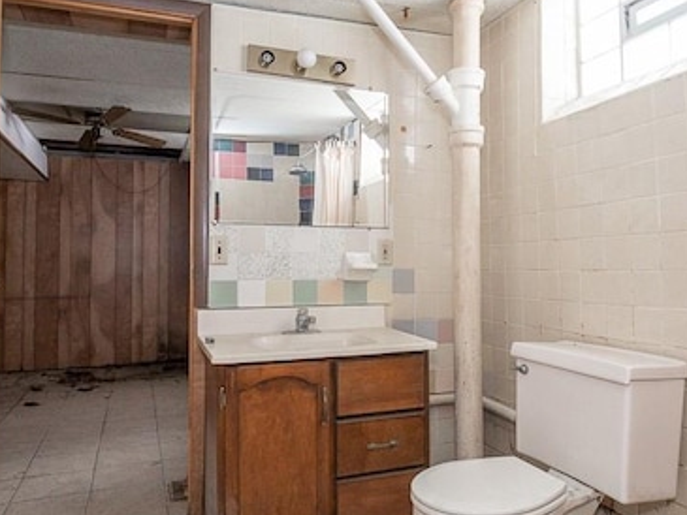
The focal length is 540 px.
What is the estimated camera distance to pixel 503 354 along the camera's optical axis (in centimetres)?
236

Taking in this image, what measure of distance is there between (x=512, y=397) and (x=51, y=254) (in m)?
4.90

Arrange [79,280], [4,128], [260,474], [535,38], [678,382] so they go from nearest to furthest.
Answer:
1. [678,382]
2. [260,474]
3. [535,38]
4. [4,128]
5. [79,280]

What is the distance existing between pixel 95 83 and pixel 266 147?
6.95 ft

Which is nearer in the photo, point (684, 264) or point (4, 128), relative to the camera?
point (684, 264)

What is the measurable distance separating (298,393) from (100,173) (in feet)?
15.5

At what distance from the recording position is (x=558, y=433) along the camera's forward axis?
165 cm

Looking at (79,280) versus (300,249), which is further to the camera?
(79,280)

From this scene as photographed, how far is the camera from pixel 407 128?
258 cm

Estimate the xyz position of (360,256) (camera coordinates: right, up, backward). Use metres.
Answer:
(0.08, 0.00, -2.40)

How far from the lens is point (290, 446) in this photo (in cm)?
182

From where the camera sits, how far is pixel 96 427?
3.65m

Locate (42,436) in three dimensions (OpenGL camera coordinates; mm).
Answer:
(-1889, -1143, -3422)

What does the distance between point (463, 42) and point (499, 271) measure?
0.98 m

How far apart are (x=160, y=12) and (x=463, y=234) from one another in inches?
60.5

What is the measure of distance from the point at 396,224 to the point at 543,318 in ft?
2.60

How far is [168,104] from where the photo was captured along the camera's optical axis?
4334 millimetres

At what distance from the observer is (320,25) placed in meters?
2.51

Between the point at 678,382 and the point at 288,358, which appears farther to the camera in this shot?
the point at 288,358

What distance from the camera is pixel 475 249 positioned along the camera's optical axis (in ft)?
7.42

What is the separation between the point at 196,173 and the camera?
235 cm

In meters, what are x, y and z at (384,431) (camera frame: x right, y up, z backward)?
(0.16, -0.64, -1.94)

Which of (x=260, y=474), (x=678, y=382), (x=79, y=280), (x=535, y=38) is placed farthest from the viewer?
(x=79, y=280)
